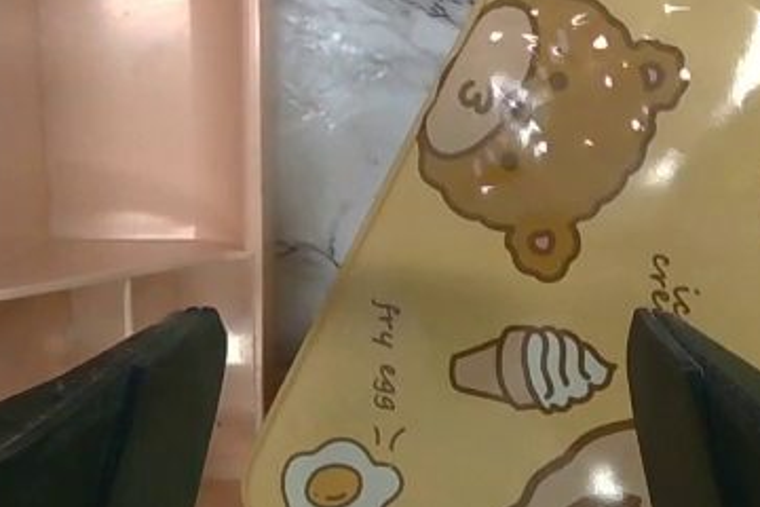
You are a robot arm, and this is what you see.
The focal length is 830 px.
[INFO] the peach organizer at (85, 51) fingertip range (mm): 142
